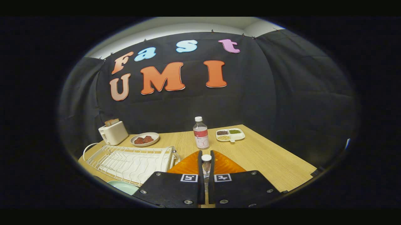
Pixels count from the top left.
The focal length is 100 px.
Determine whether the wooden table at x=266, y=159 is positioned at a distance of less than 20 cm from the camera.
Nope.
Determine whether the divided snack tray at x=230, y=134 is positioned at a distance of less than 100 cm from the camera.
Yep.
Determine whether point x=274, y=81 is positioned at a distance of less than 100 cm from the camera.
Yep.
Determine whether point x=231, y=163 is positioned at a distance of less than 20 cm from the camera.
Yep.
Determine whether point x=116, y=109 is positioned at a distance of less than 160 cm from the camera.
Yep.
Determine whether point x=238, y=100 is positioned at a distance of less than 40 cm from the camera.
Nope.
